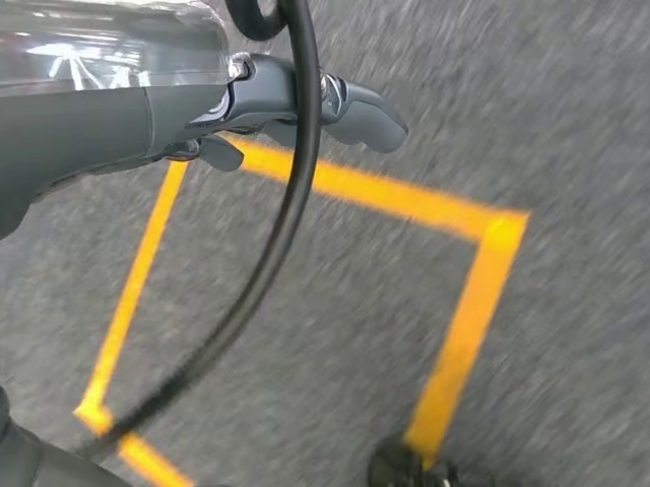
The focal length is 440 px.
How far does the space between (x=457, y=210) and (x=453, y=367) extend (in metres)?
0.196

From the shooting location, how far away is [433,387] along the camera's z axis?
1.838 ft

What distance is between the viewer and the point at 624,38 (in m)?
0.521

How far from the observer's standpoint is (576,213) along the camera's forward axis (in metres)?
0.520

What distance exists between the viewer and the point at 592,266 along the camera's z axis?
1.666 feet

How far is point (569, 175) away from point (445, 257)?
6.55 inches

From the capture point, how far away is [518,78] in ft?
1.841

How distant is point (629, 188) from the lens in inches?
19.78

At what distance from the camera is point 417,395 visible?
566 millimetres

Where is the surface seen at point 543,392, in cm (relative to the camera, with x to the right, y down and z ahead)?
(24.9, 17.0, 52.0)

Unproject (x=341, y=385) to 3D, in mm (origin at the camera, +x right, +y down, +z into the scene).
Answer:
(22, 195, 606)

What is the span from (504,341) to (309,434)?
29.1 centimetres

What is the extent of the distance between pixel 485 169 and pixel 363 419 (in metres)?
0.360

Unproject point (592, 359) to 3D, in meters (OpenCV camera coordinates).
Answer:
(0.291, 0.128, 0.502)

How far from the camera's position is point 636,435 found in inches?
18.94

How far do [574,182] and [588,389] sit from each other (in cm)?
23.1

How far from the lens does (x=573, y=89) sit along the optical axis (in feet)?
1.757

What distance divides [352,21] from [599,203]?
418 mm
